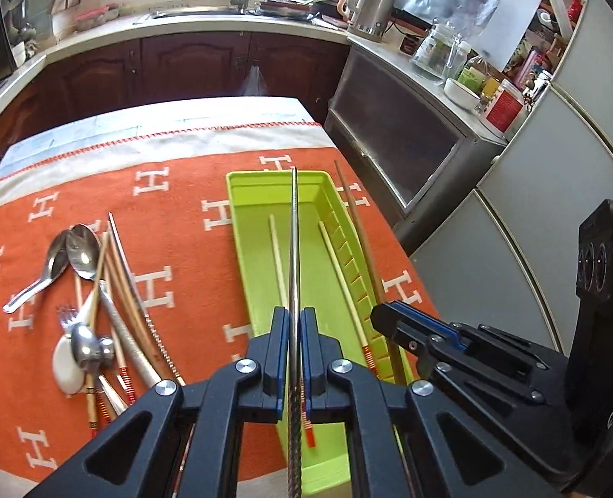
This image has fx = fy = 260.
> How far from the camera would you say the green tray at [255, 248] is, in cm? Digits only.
27.0
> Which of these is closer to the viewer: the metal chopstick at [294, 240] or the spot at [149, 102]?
metal chopstick at [294, 240]
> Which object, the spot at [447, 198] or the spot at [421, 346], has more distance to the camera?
spot at [447, 198]
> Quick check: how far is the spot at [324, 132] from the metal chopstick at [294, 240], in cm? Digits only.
35.4
